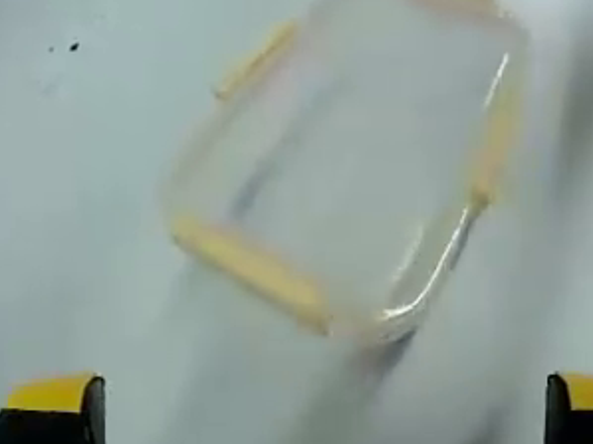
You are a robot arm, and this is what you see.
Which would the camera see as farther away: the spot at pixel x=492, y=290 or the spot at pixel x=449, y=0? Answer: The spot at pixel x=449, y=0
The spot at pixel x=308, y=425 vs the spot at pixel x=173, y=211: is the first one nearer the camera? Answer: Yes
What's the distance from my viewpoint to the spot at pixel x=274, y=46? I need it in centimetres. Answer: About 28.0 cm
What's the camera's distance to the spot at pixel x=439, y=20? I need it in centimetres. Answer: About 27.2 cm
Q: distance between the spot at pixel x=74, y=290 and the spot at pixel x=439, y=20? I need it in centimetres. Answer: About 30.5 cm
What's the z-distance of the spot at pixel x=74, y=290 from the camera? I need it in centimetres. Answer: About 21.9 cm
